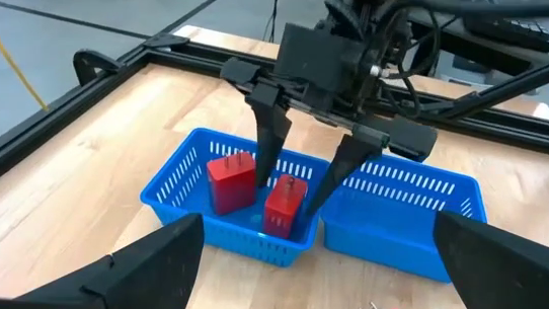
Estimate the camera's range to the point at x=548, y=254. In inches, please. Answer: 2.7 inches
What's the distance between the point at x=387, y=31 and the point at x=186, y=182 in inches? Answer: 9.4 inches
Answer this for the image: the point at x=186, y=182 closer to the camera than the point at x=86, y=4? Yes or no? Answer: yes
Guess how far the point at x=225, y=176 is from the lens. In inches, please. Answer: 12.1 inches
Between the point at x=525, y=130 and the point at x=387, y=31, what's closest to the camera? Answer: the point at x=387, y=31
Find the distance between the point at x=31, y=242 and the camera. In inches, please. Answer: 12.0 inches
